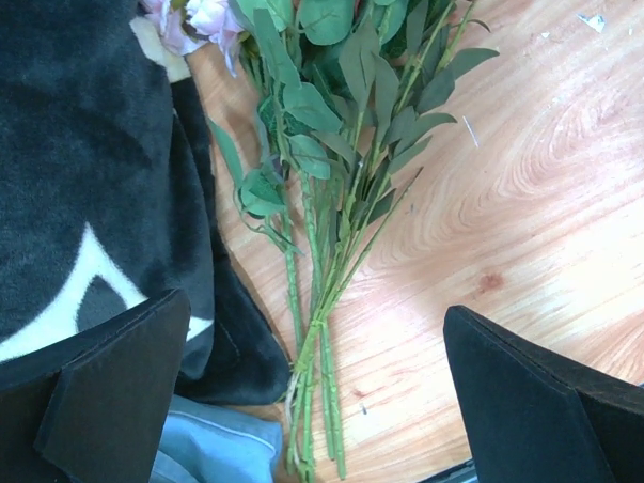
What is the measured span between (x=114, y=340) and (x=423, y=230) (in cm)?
25.3

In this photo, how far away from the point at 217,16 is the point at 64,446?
0.25 meters

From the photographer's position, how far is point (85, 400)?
0.09 meters

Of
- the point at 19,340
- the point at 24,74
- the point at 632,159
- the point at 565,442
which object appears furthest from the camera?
the point at 632,159

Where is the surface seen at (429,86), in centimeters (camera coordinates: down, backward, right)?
(-8.4, -25.2, 5.8)

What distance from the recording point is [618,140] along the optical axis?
0.29 meters

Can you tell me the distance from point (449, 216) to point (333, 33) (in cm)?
14.2

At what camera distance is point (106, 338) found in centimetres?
10.4

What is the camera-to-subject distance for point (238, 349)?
358 millimetres

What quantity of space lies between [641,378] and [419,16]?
284mm

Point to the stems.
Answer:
(311, 219)

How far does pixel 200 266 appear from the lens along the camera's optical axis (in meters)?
0.31

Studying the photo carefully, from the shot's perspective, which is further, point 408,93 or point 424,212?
point 424,212

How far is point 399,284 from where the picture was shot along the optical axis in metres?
0.34

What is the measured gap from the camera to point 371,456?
36.8cm

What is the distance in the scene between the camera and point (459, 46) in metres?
0.30

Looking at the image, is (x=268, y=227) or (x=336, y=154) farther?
(x=268, y=227)

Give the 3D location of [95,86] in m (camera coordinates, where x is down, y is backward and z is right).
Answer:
(-0.077, -0.227, -0.113)
